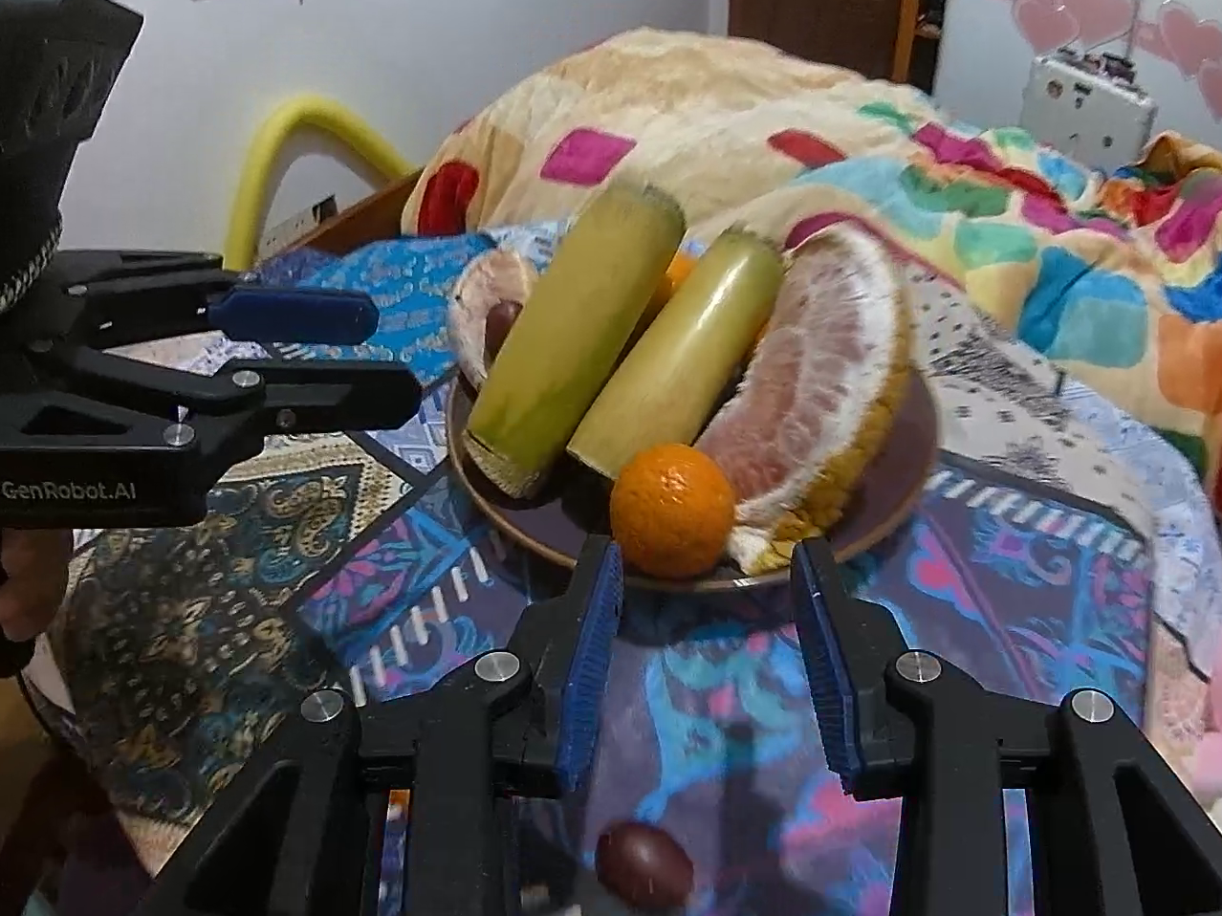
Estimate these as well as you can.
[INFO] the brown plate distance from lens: 7.3 in
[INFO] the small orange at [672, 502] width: 1.3 in
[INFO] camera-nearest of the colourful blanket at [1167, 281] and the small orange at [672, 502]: The small orange
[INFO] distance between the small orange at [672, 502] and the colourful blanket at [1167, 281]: 24.0 in
